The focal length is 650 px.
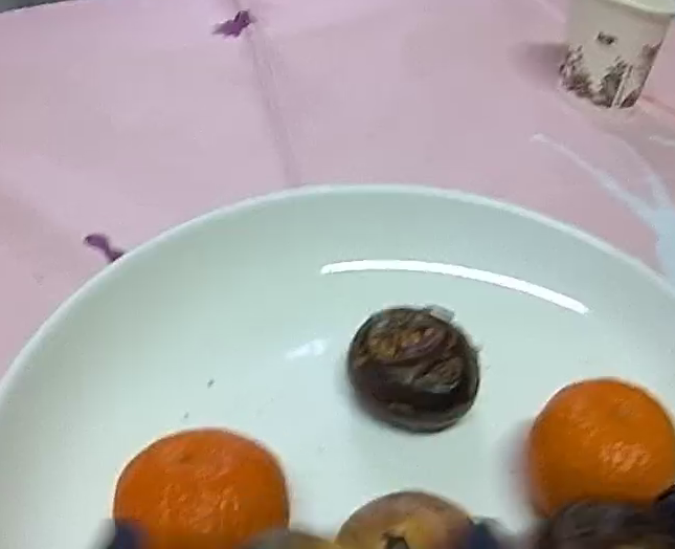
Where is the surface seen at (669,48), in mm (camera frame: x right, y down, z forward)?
(278, -198, 468)

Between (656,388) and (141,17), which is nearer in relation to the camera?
(656,388)

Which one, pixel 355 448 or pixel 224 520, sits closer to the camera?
pixel 224 520

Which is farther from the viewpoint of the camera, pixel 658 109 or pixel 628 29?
pixel 658 109

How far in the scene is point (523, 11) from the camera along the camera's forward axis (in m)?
0.473

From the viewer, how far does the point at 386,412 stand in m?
0.192

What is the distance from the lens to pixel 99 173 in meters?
0.289

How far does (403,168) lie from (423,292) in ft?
0.311

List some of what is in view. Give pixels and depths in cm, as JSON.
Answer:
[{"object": "paper cup", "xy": [614, 34], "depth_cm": 33.0}, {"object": "white plate", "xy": [196, 285], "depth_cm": 21.5}]

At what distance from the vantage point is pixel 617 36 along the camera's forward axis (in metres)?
0.330

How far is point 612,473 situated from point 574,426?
17 mm

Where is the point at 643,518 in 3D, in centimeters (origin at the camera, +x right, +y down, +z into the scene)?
(7.2, 5.4, 12.9)

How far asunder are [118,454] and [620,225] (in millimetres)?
246

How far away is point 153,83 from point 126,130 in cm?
5.3

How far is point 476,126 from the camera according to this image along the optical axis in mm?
341

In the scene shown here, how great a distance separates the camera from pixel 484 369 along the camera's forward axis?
8.48 inches

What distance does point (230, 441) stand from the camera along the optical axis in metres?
0.153

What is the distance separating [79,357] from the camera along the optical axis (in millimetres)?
185
